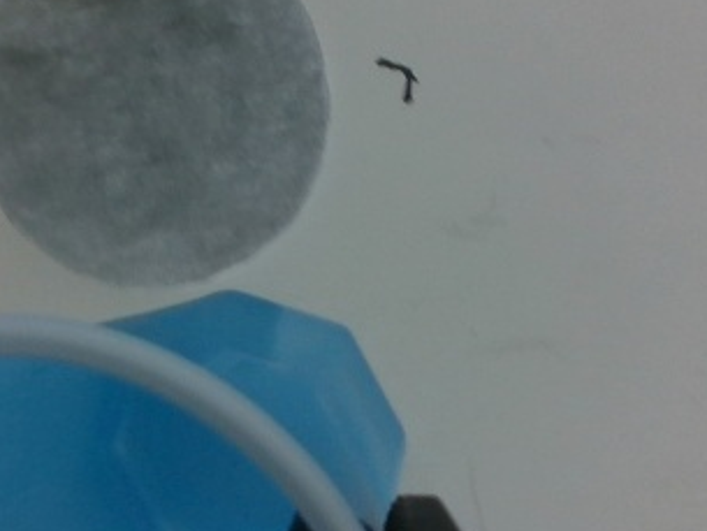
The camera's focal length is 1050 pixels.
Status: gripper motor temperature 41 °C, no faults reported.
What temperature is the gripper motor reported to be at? The gripper motor is reported to be at 41 °C.
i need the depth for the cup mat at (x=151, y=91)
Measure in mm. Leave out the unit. 245
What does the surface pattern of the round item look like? Mottled grey, slightly fuzzy
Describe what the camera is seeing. A grey round piece of fabric-like material, a blue angular object with a pale curved band across it, and a small dark bent scrap lie against a pale surface.
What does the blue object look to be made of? It looks like it is made of plastic.
